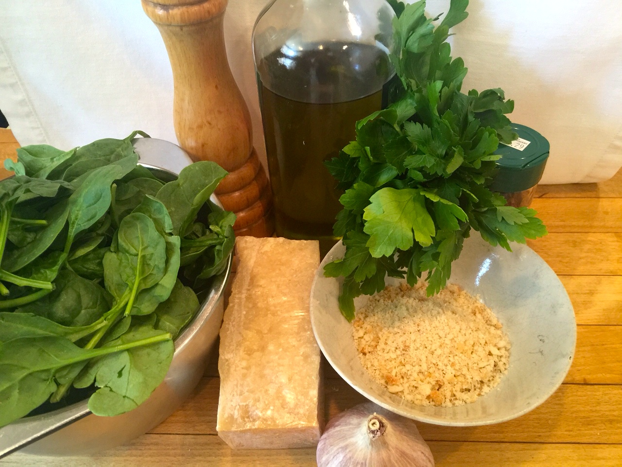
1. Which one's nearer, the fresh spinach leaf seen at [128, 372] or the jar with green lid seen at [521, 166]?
The fresh spinach leaf is closest.
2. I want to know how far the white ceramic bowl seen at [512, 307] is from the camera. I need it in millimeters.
Approximately 388mm.
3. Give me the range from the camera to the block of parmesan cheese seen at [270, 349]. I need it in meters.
Roughly 0.353m.
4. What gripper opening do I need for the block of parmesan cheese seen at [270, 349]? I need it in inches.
It measures about 2.3in.
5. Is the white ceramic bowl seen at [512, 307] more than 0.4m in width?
No
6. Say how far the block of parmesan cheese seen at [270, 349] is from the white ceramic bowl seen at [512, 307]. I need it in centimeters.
Estimated: 16.4cm.
